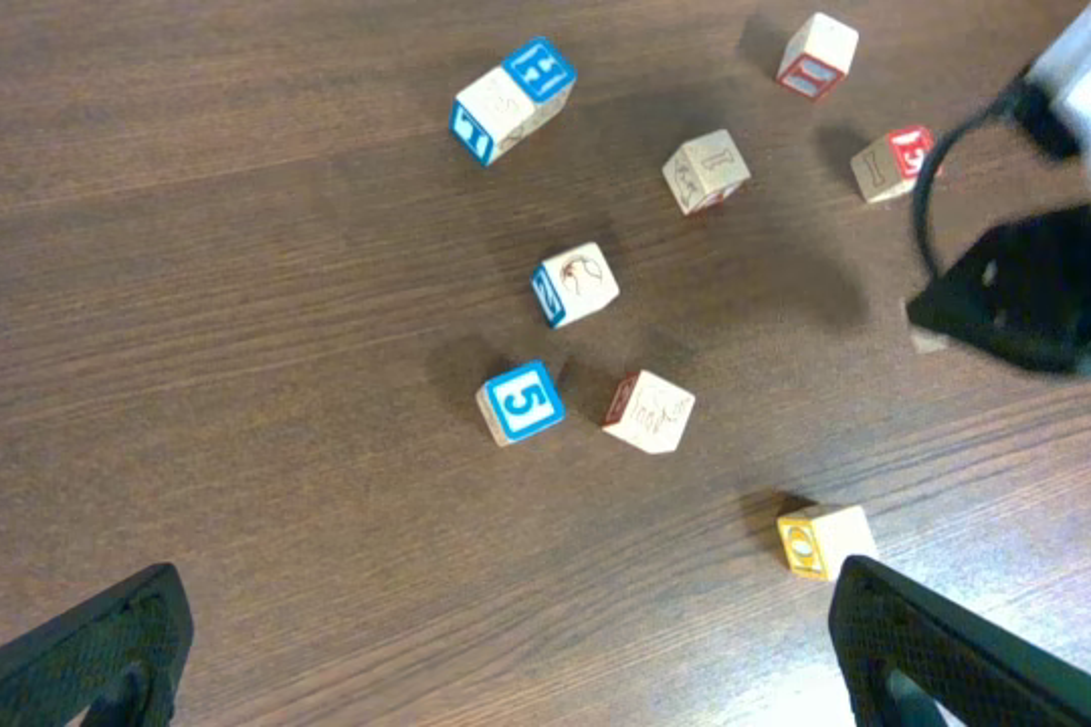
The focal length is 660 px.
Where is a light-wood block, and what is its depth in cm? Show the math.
Location: (825, 532)
Opposite edges: (786, 555), (868, 529)
Span in the image = sqrt((868 - 786)^2 + (555 - 529)^2) = 86 px
Physical span ≈ 4.2 cm
Distance = focal length * physical span / span in the image = 660 * 4.2 / 86 = 32.2 cm
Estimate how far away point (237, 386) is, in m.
0.313
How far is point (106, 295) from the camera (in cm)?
31.0
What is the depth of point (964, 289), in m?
0.298
